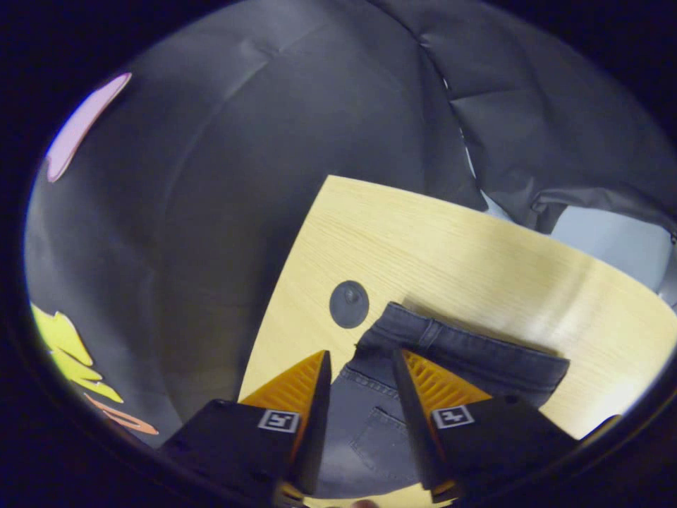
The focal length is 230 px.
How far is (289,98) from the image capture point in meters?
0.24

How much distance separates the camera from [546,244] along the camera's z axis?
0.13m

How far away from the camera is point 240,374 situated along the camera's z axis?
398mm

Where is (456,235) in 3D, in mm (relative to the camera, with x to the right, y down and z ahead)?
(108, -20, 188)

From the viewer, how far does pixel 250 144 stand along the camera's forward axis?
24.9cm

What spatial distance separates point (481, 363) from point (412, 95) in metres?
0.46

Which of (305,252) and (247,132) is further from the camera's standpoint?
(305,252)

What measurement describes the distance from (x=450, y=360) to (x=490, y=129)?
66.7cm

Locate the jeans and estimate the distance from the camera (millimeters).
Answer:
(470, 349), 133 millimeters

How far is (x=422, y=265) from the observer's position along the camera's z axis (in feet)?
0.67

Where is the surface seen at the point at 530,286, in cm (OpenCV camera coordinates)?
(15.2, 2.8, 13.0)

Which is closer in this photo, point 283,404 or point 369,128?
point 283,404

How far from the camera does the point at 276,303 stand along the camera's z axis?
35.8cm

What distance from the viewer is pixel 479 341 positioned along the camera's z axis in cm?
13.3

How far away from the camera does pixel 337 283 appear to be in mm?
276

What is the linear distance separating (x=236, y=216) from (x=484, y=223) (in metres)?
0.29

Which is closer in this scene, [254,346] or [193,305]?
[193,305]

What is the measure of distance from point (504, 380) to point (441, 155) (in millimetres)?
520
